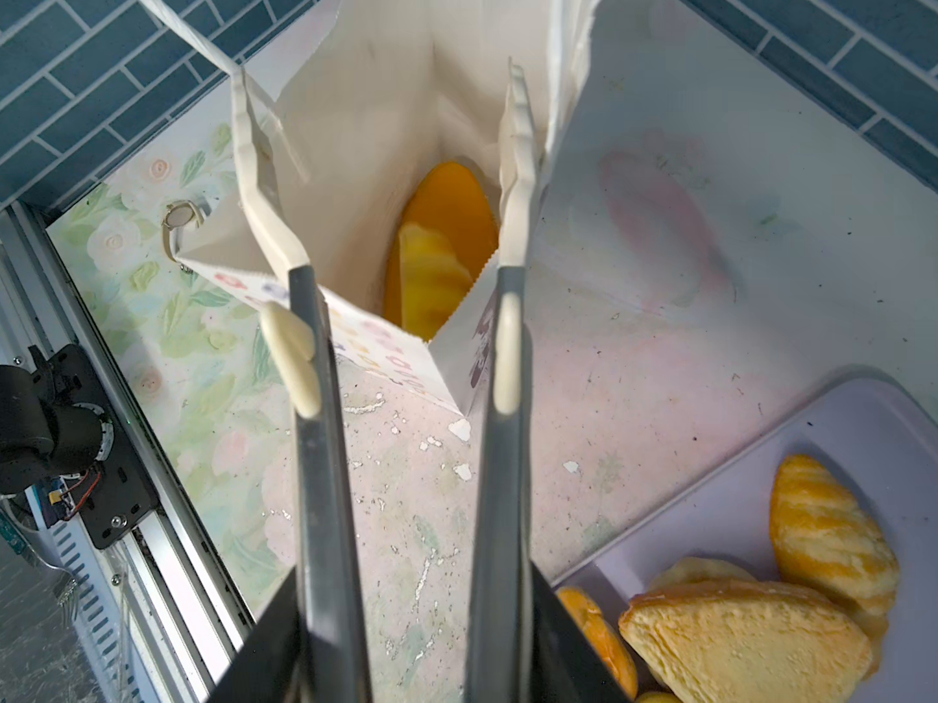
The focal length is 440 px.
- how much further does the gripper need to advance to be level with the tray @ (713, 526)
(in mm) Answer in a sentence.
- The remaining forward travel before the fingers are even with the tray @ (713, 526) is 193 mm.
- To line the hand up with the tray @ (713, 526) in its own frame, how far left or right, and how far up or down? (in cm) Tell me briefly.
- Move the gripper 26 cm right and 21 cm down.
